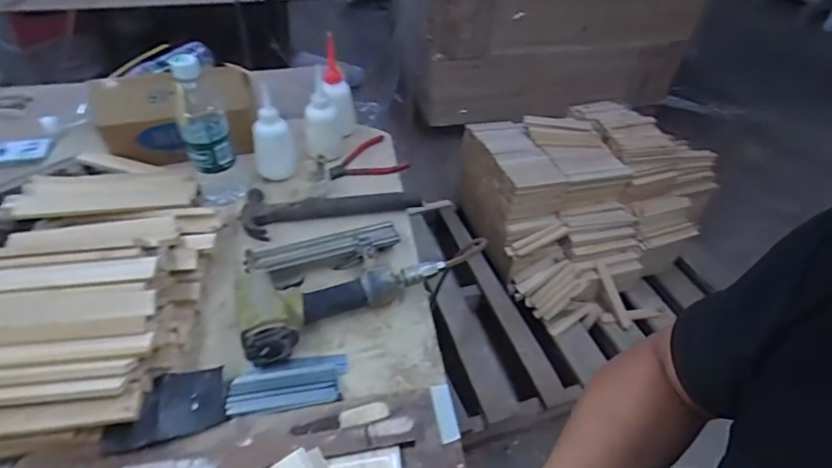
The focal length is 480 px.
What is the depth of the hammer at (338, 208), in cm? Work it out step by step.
Edges: (246, 200), (421, 204)
Real span across the line of sight: about 26.9 cm
Span in the image = sqrt((421 - 246)^2 + (204 - 200)^2) = 175 px
Distance = focal length * real span / span in the image = 480 * 26.9 / 175 = 73.8 cm
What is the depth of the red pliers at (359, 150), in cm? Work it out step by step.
Edges: (329, 173), (410, 165)
Real span across the line of sight: about 14.5 cm
Span in the image = sqrt((410 - 329)^2 + (173 - 165)^2) = 81 px
Distance = focal length * real span / span in the image = 480 * 14.5 / 81 = 85.9 cm
